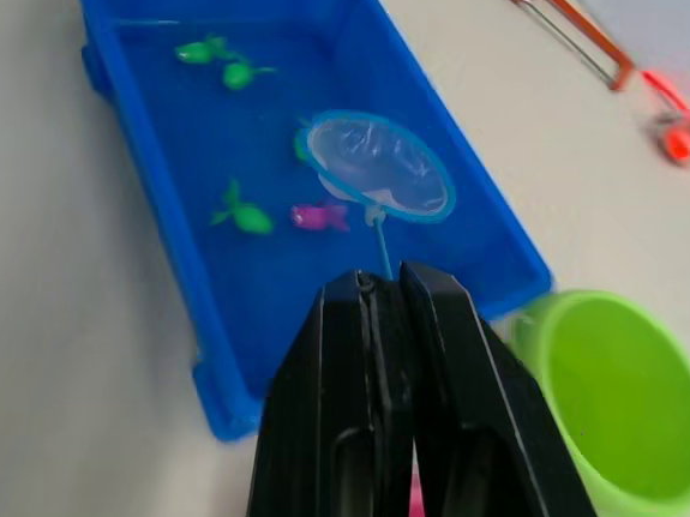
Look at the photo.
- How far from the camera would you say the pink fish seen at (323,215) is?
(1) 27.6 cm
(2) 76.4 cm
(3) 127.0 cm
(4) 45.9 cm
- 1
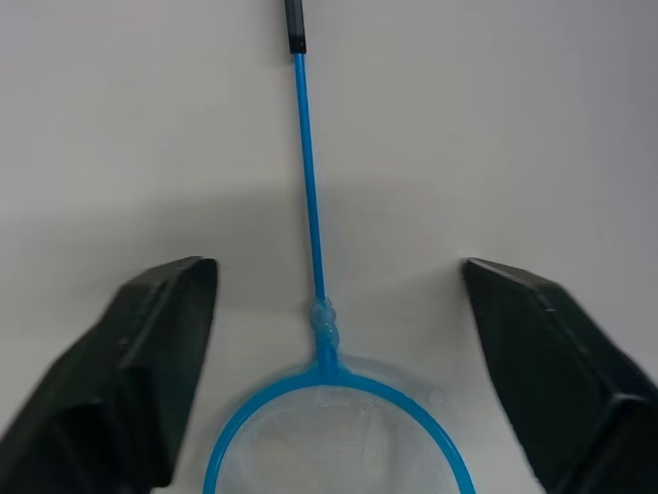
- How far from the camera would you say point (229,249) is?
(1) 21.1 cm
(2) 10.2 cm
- 2
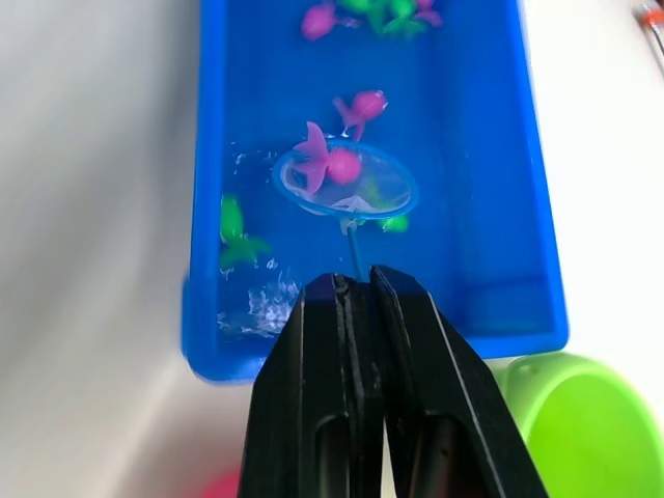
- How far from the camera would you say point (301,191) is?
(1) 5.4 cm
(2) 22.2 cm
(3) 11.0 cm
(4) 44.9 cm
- 2
